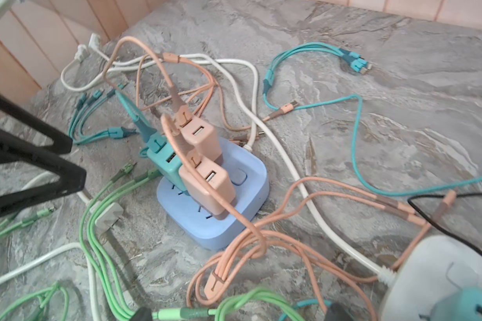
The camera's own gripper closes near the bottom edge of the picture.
Operator: how far are the fingertips from the blue power strip at (212, 231)? Measure in mm. Digits only.
Robot: 142
